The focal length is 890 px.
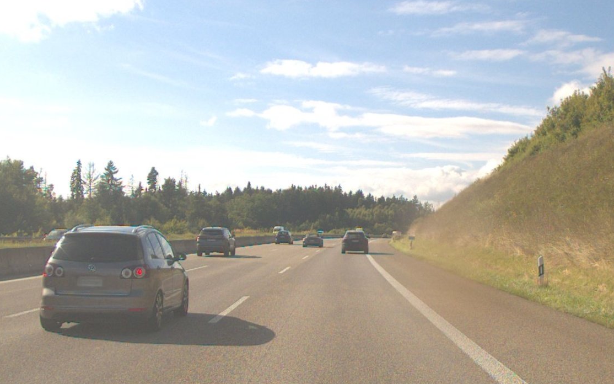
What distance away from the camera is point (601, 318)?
15.7m

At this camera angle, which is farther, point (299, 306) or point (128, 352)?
point (299, 306)

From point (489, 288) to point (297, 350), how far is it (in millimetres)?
14536

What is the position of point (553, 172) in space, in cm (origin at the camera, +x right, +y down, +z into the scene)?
(1790, -132, 6405)

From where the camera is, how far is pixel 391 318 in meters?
15.9

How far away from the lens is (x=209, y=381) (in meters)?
9.23

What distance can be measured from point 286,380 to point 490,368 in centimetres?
247

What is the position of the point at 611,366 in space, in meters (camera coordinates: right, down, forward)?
(3.62, 1.98, 10.36)

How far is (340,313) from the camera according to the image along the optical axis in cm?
1700

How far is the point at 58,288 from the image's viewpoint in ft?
38.2

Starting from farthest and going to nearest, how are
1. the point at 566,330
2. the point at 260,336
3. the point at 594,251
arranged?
the point at 594,251 → the point at 566,330 → the point at 260,336

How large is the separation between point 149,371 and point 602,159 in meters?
45.7

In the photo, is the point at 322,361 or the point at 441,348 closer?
the point at 322,361

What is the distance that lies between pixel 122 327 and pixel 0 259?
18283 mm

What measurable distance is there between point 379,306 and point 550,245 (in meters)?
17.3

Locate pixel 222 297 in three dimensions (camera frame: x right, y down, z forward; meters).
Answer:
(-1.97, 2.35, 20.84)

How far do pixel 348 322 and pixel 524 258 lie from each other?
2513cm

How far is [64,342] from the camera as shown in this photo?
1229cm

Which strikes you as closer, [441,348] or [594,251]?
[441,348]

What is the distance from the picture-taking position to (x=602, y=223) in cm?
2925

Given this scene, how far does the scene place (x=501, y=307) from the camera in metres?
18.8

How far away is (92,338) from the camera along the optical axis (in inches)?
509

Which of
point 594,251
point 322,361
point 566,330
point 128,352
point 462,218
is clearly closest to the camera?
point 322,361
